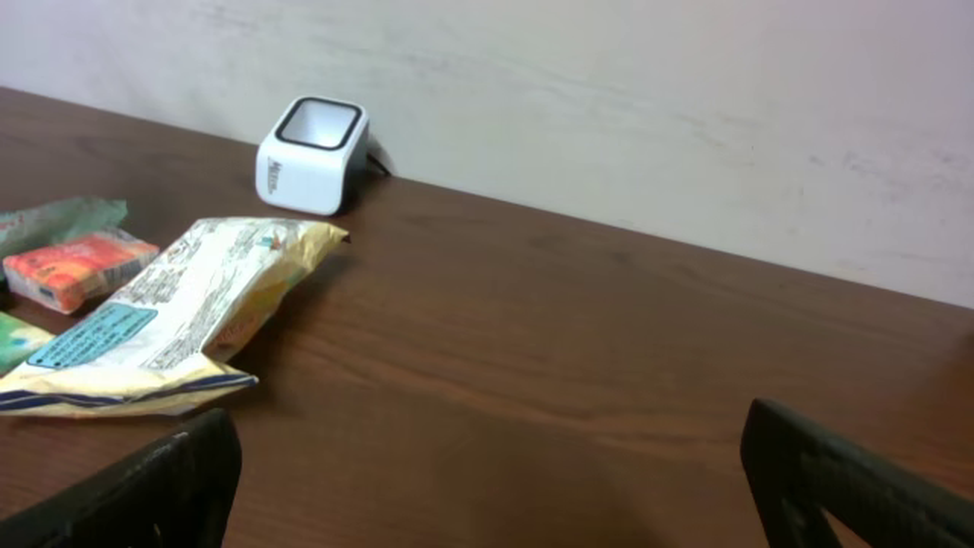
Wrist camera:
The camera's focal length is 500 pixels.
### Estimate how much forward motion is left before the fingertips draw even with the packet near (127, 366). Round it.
Around 13 centimetres forward.

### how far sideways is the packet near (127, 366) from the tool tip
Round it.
18 centimetres left.

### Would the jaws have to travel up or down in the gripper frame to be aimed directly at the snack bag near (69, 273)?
Go down.

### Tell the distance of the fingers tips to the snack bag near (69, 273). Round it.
My estimate: 35 centimetres.

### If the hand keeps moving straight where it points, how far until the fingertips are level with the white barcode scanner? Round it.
42 centimetres from the fingertips.

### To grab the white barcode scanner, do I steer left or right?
For the white barcode scanner, it's left.

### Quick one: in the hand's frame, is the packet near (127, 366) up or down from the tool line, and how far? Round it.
The gripper should go 7 centimetres down.

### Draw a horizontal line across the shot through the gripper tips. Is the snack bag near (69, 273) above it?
Yes.

